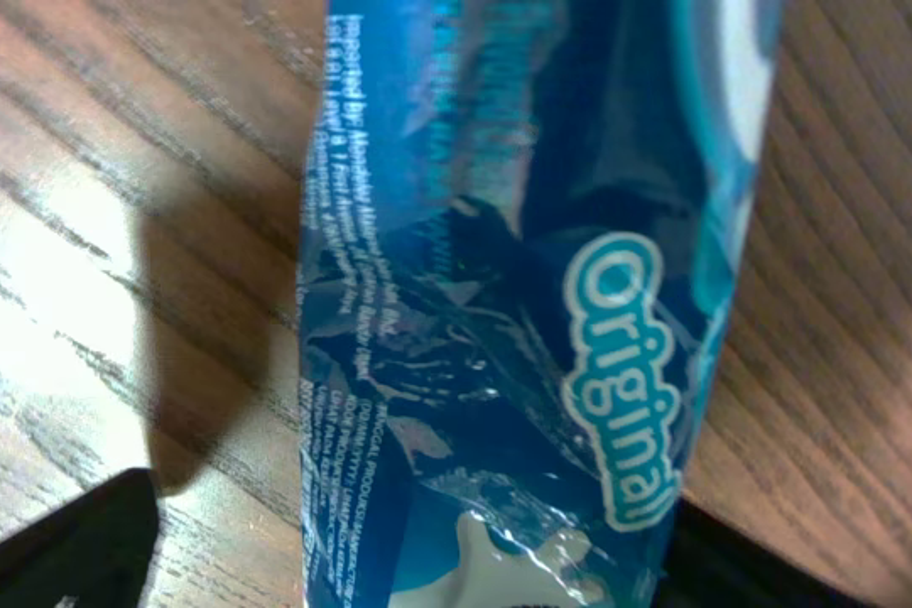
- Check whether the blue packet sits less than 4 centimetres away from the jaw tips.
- no
